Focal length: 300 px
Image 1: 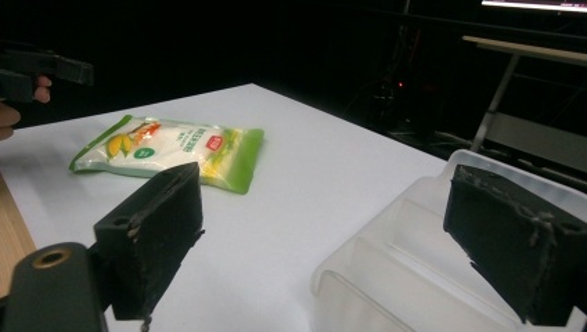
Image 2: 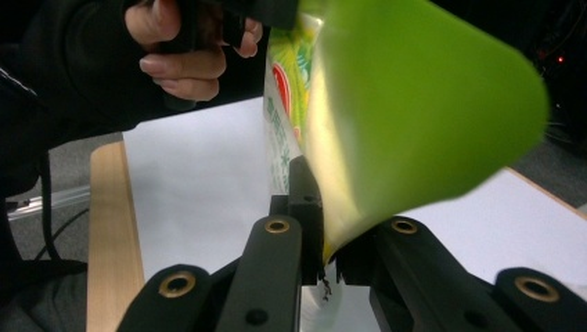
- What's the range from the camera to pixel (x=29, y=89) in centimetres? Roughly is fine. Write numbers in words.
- twenty-two centimetres
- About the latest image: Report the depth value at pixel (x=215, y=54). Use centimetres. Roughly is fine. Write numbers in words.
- twenty centimetres
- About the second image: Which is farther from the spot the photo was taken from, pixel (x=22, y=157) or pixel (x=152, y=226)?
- pixel (x=152, y=226)
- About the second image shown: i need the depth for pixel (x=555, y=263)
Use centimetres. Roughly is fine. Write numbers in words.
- thirty-three centimetres
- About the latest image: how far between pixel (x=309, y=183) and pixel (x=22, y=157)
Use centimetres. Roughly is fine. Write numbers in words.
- twenty-nine centimetres
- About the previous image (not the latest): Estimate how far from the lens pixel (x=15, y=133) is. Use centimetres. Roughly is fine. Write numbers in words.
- forty-five centimetres
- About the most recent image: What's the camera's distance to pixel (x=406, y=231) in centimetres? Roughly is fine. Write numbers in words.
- seven centimetres
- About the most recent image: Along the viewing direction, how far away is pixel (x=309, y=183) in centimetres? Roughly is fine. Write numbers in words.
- nine centimetres
